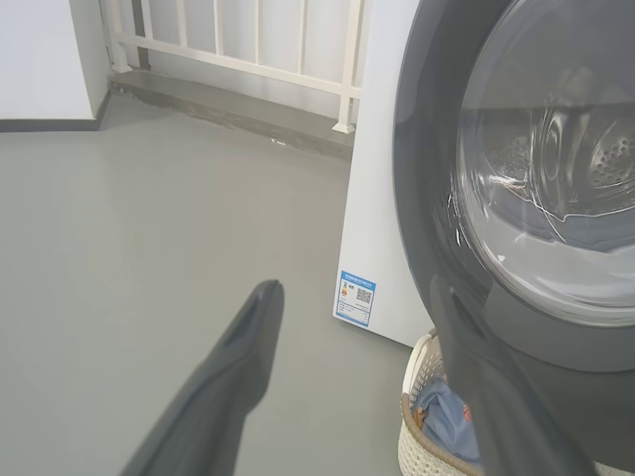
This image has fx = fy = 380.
<question>What's the camera's distance to pixel <355, 52>? Tell me briefly.</question>
<answer>Roughly 1.41 m.</answer>
<question>Quick one: depth of pixel <329, 24>? Tell me briefly.</question>
<answer>It's roughly 1.42 m from the lens.</answer>
<question>hey which is further back, pixel <209, 8> or pixel <446, 71>
Tell me briefly.</question>
<answer>The farther one is pixel <209, 8>.</answer>
<question>What distance separates pixel <163, 371> from the camera? Tell me briefly.</question>
<answer>Looks like 0.65 m.</answer>
<question>Of the two, pixel <24, 96> and pixel <456, 82>, which one is farther back? Tell me briefly.</question>
<answer>Pixel <24, 96> lies farther out.</answer>
